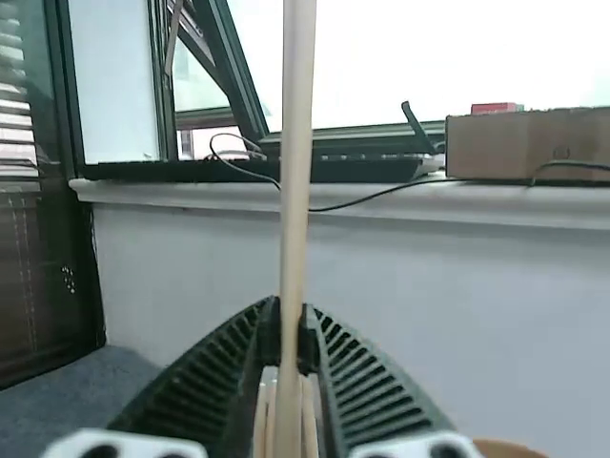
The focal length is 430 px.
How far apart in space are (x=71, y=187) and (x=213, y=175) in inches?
11.04

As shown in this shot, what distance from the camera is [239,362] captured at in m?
0.099

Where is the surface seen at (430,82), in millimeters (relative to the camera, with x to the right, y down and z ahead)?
(185, -238, 699)

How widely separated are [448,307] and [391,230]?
0.288ft

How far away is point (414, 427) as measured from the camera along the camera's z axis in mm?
82

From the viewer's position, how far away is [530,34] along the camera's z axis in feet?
1.987

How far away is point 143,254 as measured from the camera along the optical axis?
1.970 ft

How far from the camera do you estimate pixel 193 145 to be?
1.282 metres

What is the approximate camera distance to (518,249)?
358 mm

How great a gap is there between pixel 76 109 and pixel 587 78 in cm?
72.3

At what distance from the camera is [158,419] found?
0.267 ft

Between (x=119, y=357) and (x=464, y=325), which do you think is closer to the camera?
(x=464, y=325)

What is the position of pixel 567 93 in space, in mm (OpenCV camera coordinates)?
(360, -195, 617)

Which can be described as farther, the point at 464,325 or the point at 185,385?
the point at 464,325

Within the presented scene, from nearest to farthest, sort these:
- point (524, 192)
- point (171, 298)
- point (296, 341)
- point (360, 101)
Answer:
point (296, 341) < point (524, 192) < point (171, 298) < point (360, 101)

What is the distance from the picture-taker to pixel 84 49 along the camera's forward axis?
0.632m

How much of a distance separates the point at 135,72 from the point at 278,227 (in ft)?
1.404
